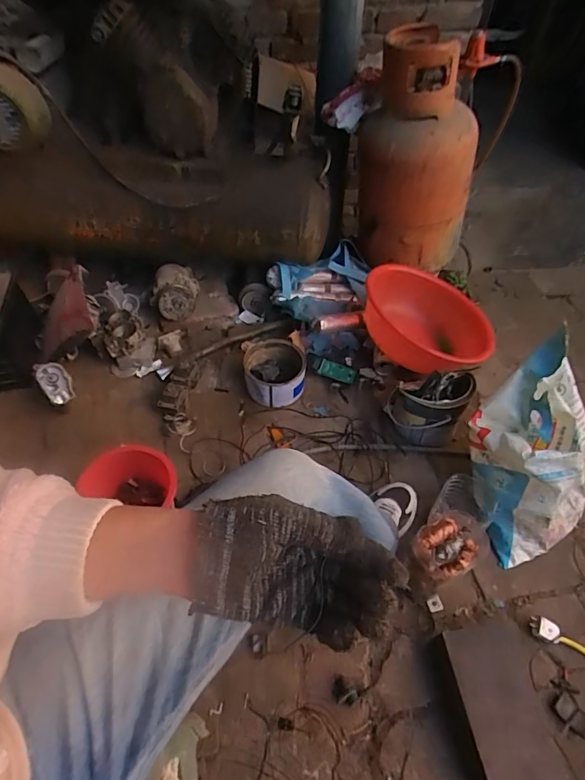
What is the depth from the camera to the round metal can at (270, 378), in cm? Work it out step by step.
Edge pixels: (275, 338), (275, 408)
Real size parallel to the image plane ≈ 17.8 cm
Size in pixels = 408 − 338 = 70 px
Focal length ≈ 450 px
Distance from the camera = focal length × real size ÷ size in pixels = 450 × 17.8 ÷ 70 = 114.4 cm
